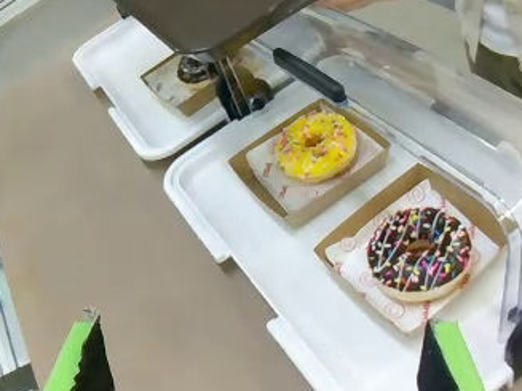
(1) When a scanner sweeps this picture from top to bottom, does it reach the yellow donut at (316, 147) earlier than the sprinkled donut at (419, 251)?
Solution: yes
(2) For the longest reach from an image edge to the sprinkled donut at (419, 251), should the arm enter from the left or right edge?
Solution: left
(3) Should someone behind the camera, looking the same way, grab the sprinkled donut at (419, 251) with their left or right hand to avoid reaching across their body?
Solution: right
